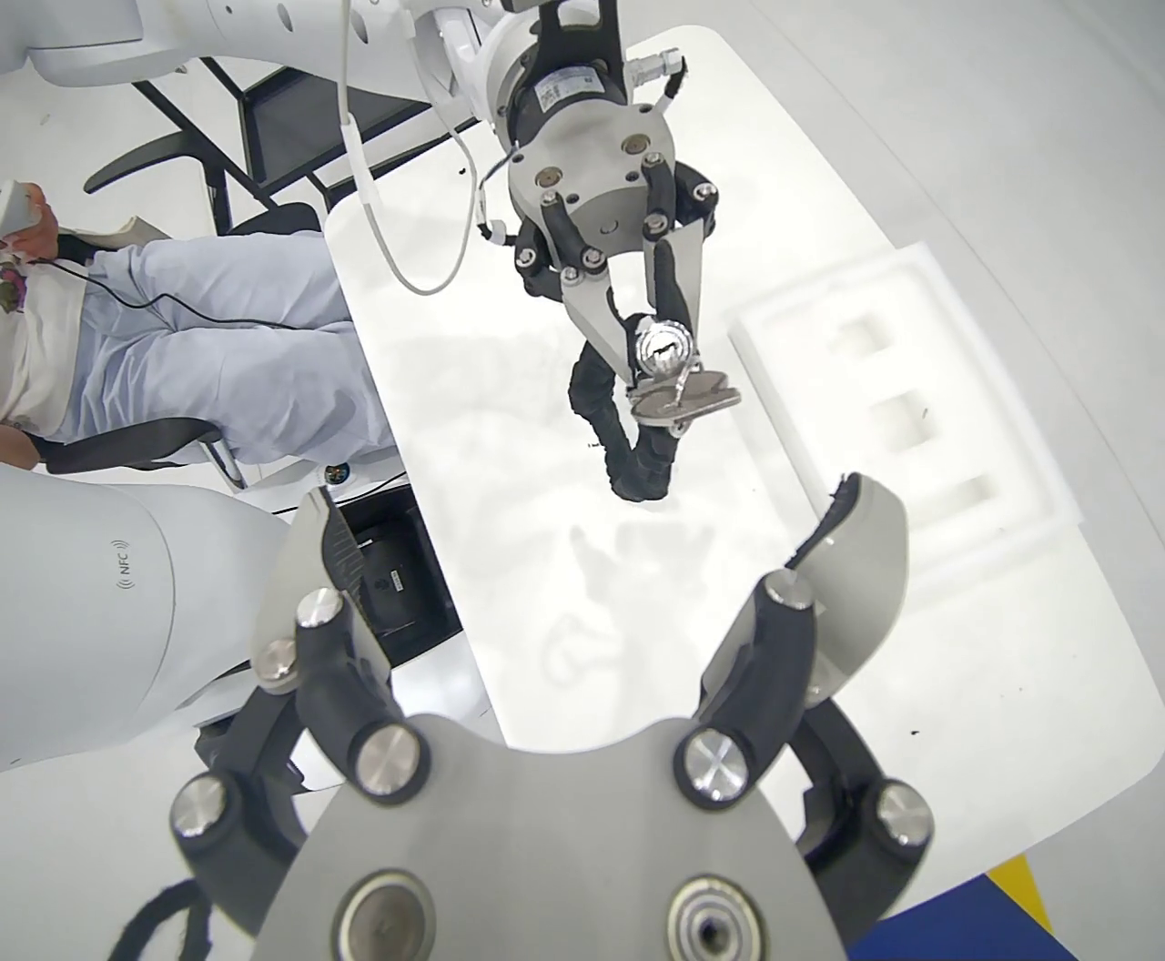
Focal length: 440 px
**Question:** The white foam tray less wide than 11 cm?
**Answer:** no

**Question:** Compute the real length of the white foam tray. Report lengths in cm. Just the number.
**Answer:** 31.1

